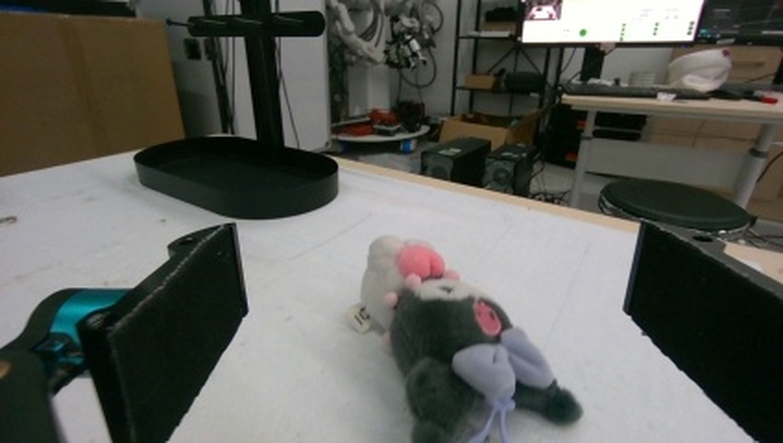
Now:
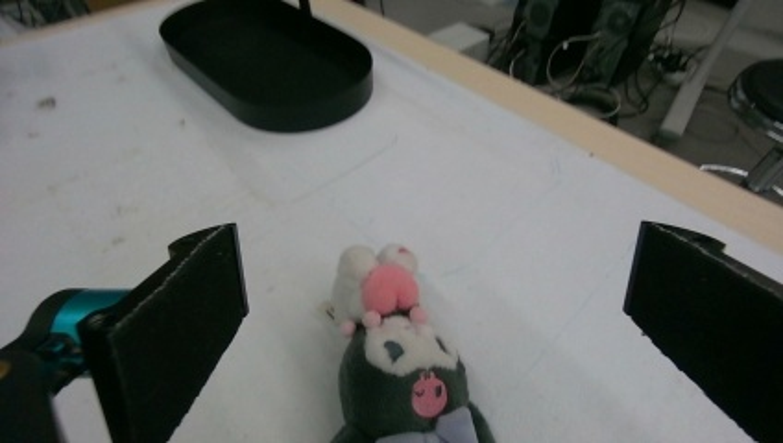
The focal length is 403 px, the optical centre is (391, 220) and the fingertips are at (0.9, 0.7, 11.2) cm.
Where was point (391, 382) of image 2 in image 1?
[453, 306]
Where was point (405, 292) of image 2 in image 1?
[435, 260]
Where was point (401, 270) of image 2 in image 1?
[426, 247]
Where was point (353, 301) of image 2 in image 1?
[390, 277]
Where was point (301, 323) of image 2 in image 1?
[329, 337]
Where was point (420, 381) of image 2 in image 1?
[475, 305]
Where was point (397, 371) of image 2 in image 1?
[456, 297]
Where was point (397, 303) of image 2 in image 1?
[431, 269]
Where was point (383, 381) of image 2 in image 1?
[445, 306]
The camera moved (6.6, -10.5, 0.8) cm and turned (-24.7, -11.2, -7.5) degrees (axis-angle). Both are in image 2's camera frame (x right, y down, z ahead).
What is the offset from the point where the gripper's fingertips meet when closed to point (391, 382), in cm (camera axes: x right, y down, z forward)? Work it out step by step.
Same point in image 1: (453, 306)
Lens distortion: small
Without the rotation = (453, 306) rotated by (24.7, 11.2, 7.5) degrees = (537, 143)
Parallax in y = 143 - 382 = -239 px
Pixels from centre = 143 - 220 = -77 px
Depth = (focal length × move down - pixels from centre × move ahead) / parallax = (403 × (-10.5) - (-77) × 0.8) / (-239) = (-4231.5 - (-61.6)) / (-239) = -4169.9 / (-239) = 17.4 cm
Right of the camera = (x - centre x) × depth / focal length = (391 - 391) × 17.4 / 403 = 0.0 cm
Down from the camera = (y - centre y) × depth / focal length = (382 - 220) × 17.4 / 403 = 7.0 cm
Offset = (right, down, depth) - fingertips = (0.0, 7.0, 17.4) - (0.9, 0.7, 11.2) = (-0.9, 6.3, 6.2) cm
Would closing now pinch that exact spot? no
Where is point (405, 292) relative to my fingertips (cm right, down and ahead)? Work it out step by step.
Same point in image 1: (435, 260)
Lens distortion: small
Without the rotation = (435, 260) rotated by (24.7, 11.2, 7.5) degrees = (529, 91)
Parallax in y = 91 - 292 = -201 px
Pixels from centre = 91 - 220 = -129 px
Depth = (focal length × move down - pixels from centre × move ahead) / parallax = (403 × (-10.5) - (-129) × 0.8) / (-201) = (-4231.5 - (-103.2)) / (-201) = -4128.3 / (-201) = 20.5 cm
Right of the camera = (x - centre x) × depth / focal length = (405 - 391) × 20.5 / 403 = 0.7 cm
Down from the camera = (y - centre y) × depth / focal length = (292 - 220) × 20.5 / 403 = 3.7 cm
Offset = (right, down, depth) - fingertips = (0.7, 3.7, 20.5) - (0.9, 0.7, 11.2) = (-0.2, 3.0, 9.3) cm
Would closing now pinch that exact spot? no
